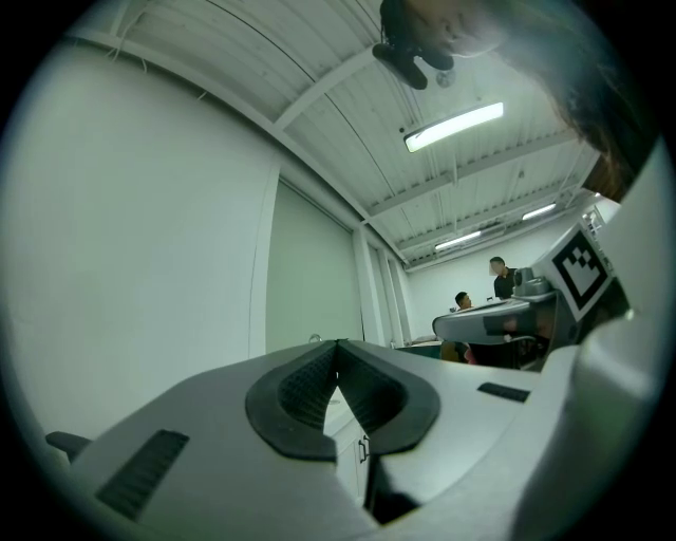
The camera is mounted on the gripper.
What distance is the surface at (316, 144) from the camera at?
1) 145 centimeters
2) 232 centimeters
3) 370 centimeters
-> 1
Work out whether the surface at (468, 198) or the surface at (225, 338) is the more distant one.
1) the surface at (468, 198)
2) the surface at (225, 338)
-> 1
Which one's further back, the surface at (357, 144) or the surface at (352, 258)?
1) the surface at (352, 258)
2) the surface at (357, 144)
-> 1
